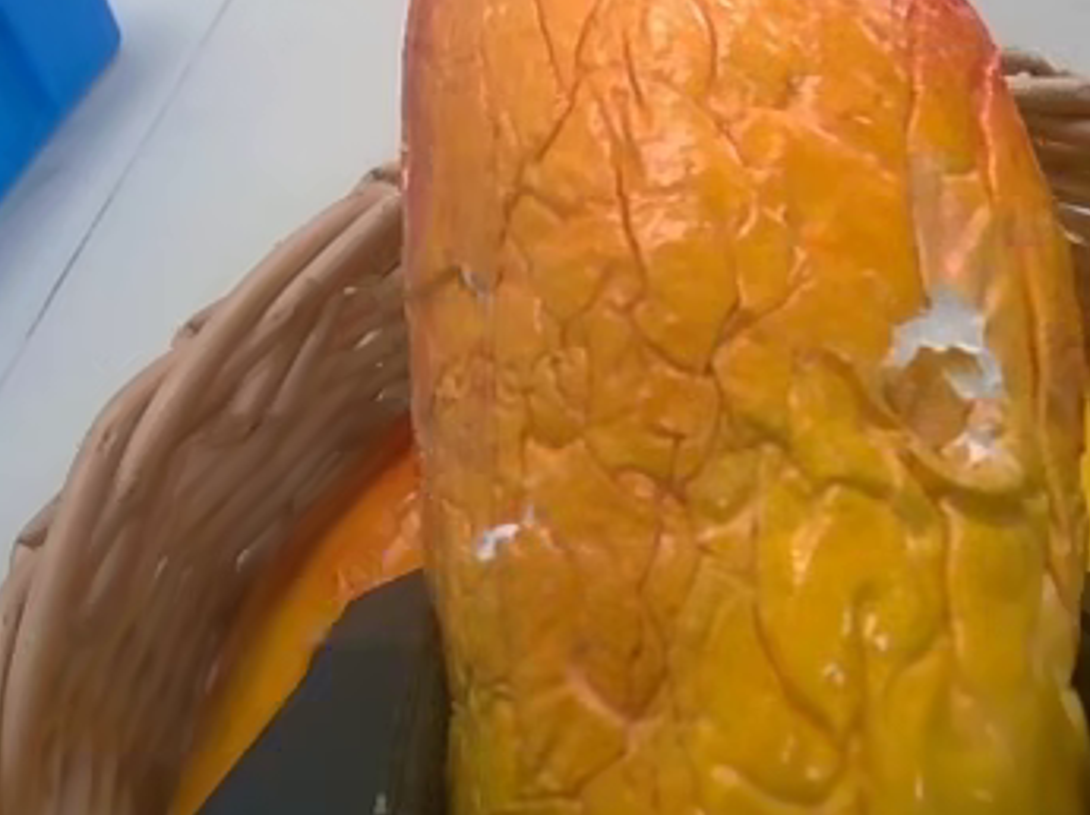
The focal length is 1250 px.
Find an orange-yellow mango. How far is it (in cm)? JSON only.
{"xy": [747, 563], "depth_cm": 6.6}
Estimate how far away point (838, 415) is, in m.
0.07
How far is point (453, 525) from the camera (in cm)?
7.5
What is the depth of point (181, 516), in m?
0.17
